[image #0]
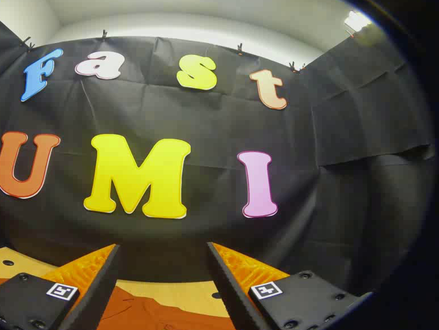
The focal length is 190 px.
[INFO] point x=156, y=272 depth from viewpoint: 0.57m
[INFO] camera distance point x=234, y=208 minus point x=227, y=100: -0.16m
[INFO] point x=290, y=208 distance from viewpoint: 0.80m
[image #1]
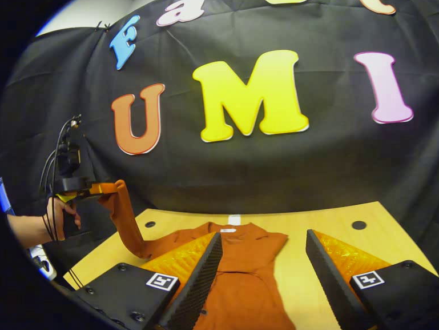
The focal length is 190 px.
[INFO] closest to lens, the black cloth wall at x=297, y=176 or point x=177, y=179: the black cloth wall at x=297, y=176
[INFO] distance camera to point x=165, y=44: 0.60m
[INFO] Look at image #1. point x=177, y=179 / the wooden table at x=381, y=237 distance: 0.78m
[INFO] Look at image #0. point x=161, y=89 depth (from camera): 0.72m
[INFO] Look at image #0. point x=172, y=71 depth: 0.77m
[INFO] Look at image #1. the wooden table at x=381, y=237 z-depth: 0.35m
